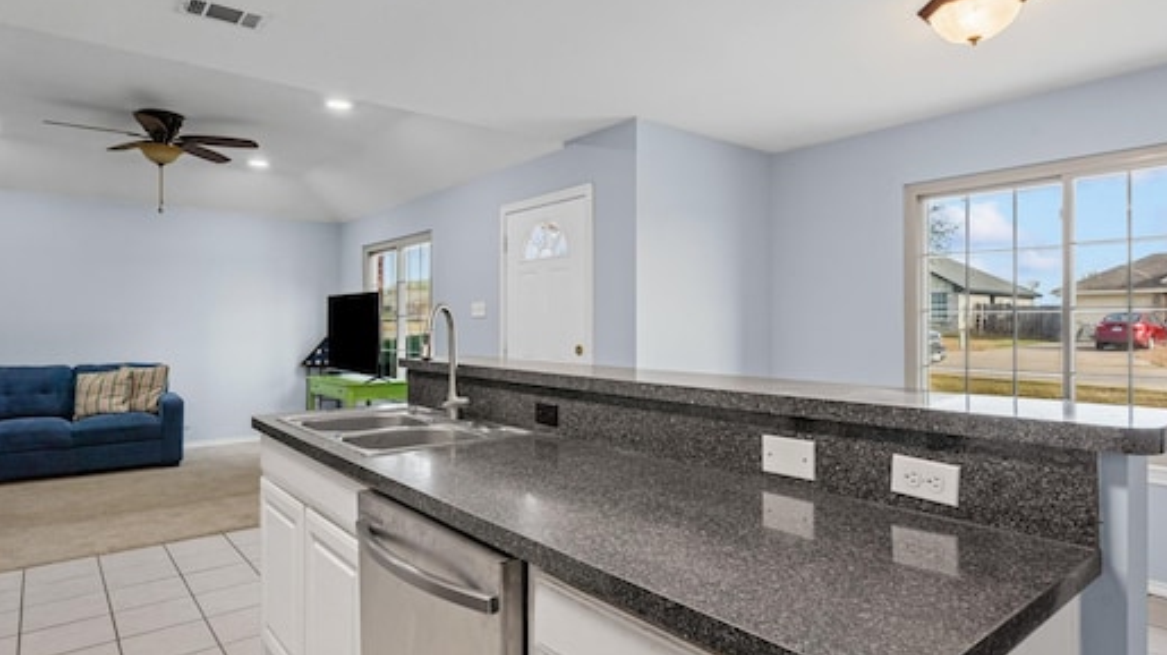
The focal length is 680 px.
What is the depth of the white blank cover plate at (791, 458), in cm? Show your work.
Opposite edges: (761, 457), (815, 457)
True size ≈ 12.0 cm
Size in the image = 815 - 761 = 54 px
Distance from the camera = focal length × true size / size in the image = 680 × 12.0 / 54 = 151.1 cm
